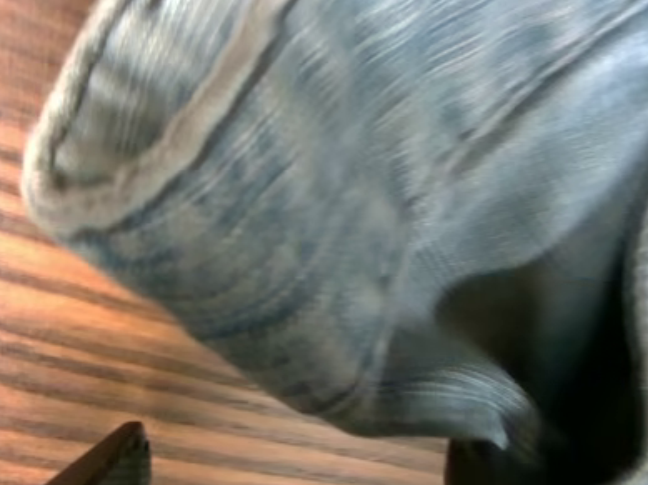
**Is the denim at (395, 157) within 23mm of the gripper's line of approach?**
nope

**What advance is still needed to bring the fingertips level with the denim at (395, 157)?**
0.006m

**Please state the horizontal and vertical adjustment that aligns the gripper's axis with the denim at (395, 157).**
right: 0.014m / up: 0.051m

